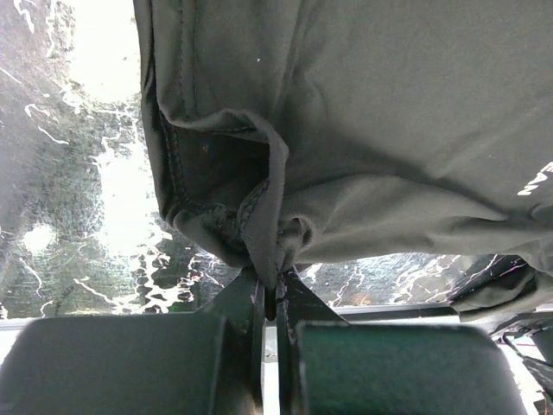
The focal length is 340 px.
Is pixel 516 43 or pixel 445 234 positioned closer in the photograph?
pixel 516 43

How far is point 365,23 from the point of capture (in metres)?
0.144

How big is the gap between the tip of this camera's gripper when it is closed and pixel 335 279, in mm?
186

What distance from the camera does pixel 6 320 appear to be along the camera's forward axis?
0.902ft

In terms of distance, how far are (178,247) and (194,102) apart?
0.387 feet

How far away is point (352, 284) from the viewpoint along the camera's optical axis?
0.337m

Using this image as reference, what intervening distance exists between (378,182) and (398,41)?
3.36 inches

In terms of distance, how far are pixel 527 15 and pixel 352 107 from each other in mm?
88

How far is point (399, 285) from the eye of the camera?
361mm

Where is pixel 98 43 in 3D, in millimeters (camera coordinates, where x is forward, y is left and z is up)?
(131, 71, 66)

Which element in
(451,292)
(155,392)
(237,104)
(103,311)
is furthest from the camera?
(451,292)

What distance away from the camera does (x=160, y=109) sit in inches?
5.87

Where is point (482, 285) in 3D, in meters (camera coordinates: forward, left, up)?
(0.397, -0.244, -0.089)

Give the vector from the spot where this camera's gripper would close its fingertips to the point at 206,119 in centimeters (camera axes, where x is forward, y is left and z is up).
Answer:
(0.6, 3.1, 6.1)

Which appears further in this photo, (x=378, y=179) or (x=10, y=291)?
(x=10, y=291)

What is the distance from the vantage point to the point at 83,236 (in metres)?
0.214

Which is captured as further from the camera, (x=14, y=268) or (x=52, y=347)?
(x=14, y=268)

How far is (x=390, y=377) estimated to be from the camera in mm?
44

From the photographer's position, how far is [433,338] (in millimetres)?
37

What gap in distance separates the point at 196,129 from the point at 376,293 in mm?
282

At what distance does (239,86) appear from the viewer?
0.156 m

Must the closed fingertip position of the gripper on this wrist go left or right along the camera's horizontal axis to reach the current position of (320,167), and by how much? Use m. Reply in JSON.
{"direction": "right", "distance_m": 0.027}

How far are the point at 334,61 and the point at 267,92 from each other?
0.112 feet

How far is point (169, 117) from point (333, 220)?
0.389 feet

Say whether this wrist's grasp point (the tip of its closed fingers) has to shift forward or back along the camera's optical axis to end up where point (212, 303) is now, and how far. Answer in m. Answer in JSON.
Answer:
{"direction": "back", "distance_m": 0.062}

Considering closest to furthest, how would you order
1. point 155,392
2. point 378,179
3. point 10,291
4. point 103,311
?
point 155,392 → point 378,179 → point 10,291 → point 103,311

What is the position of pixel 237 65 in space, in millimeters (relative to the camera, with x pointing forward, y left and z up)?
(149, 18, 64)
